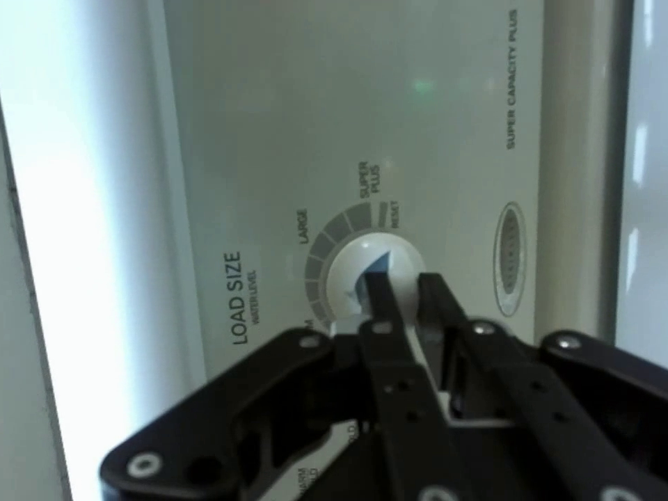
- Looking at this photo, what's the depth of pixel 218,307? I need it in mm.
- 178 millimeters
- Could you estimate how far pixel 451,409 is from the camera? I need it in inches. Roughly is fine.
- 5 inches
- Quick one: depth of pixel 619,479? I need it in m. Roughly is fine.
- 0.07 meters
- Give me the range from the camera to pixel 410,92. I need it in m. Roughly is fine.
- 0.19 meters
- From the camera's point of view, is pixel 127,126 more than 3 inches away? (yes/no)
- Yes
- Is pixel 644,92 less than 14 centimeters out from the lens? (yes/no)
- No
